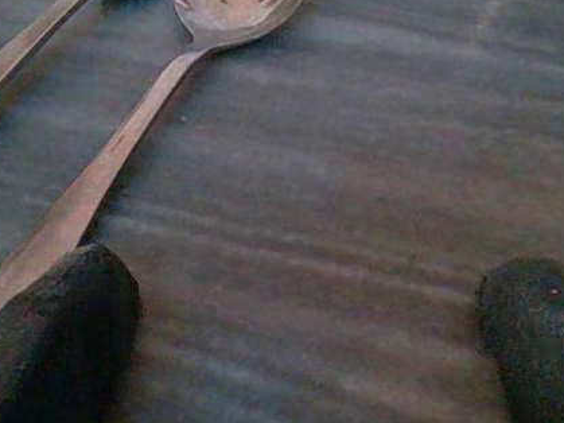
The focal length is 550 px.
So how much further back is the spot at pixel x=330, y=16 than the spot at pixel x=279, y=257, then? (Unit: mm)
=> 51 millimeters.
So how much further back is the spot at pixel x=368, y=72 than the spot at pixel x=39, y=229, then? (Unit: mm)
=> 34 millimeters.
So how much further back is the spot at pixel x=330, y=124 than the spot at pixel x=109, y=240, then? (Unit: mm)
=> 20 millimeters.
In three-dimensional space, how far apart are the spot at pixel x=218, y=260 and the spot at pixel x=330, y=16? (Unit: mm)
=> 85 millimeters.
